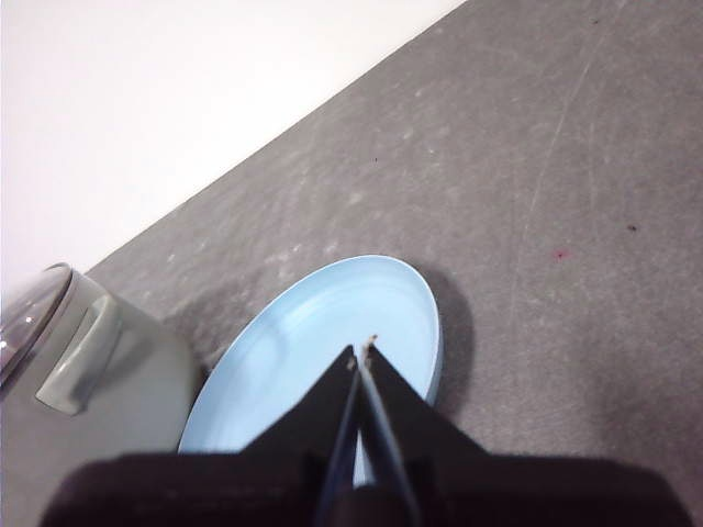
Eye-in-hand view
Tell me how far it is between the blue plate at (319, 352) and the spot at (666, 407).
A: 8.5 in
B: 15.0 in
A
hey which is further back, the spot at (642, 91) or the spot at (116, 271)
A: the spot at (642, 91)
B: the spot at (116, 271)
B
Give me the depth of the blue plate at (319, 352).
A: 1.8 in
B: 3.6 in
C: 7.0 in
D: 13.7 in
D
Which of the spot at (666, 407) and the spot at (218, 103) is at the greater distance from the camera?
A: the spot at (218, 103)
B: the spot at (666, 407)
A
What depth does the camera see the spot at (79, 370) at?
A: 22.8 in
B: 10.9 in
B
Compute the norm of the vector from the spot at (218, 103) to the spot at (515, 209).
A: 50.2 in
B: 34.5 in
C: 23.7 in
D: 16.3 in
C
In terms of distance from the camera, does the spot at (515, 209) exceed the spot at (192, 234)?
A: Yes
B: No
B
